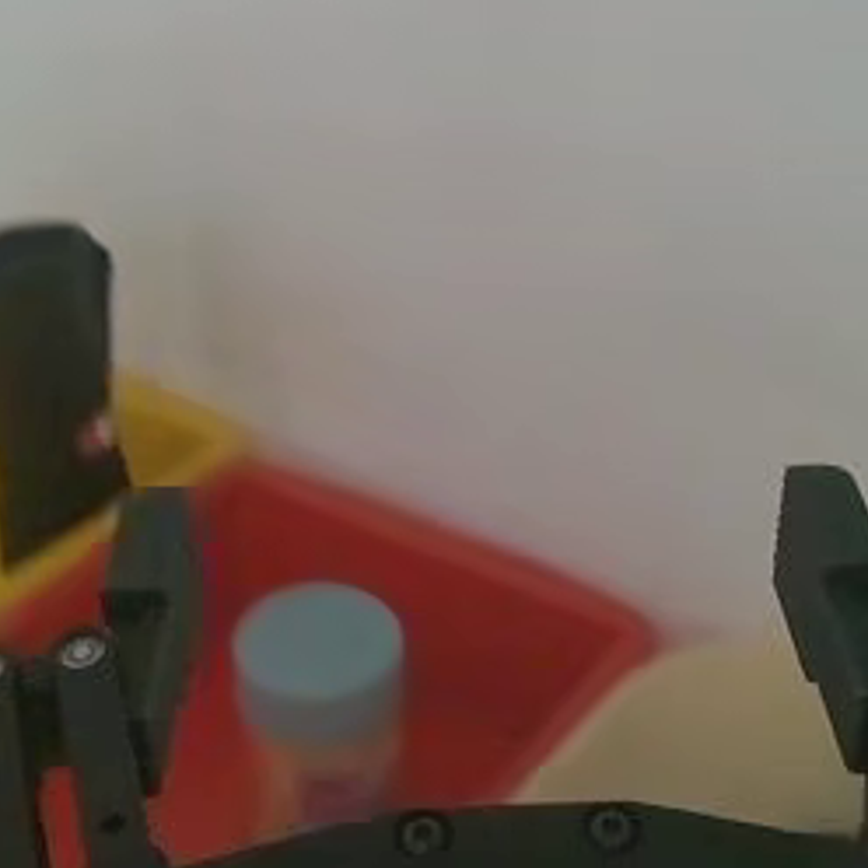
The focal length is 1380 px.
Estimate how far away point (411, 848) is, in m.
0.113
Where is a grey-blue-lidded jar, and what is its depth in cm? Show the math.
Pixel: (313, 645)
Edge pixels: (245, 717), (401, 691)
Size in the image = √((401 − 245)² + (717 − 691)²) = 158 px
Real size ≈ 4.5 cm
Depth = focal length × real size / size in the image = 1380 × 4.5 / 158 = 39.3 cm
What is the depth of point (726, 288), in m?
0.412
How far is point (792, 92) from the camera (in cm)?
37.5
